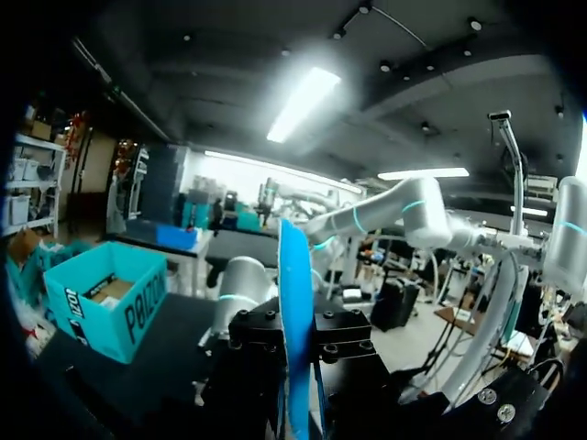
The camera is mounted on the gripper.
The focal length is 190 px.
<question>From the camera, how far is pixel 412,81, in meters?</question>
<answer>It's about 1.37 m away.</answer>
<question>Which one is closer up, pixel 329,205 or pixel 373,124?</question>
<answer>It's pixel 329,205.</answer>
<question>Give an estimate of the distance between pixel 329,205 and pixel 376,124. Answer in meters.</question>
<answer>It's about 2.09 m.</answer>
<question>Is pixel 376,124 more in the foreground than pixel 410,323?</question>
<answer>No.</answer>
